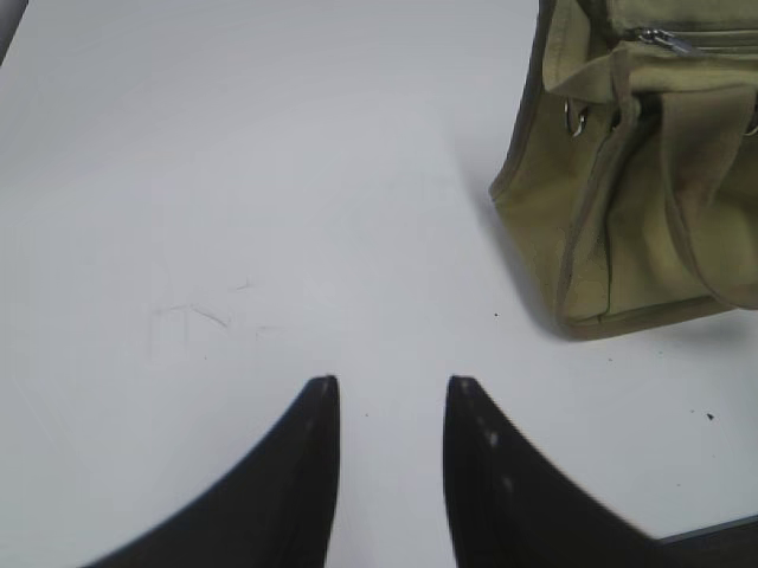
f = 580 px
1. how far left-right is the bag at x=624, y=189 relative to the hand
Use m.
0.143 m right
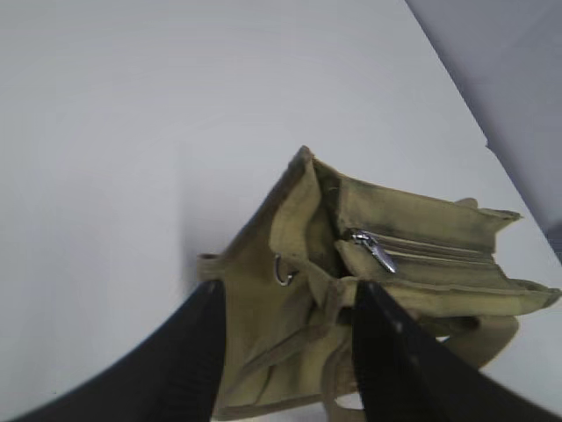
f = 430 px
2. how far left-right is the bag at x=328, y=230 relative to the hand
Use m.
0.028 m right
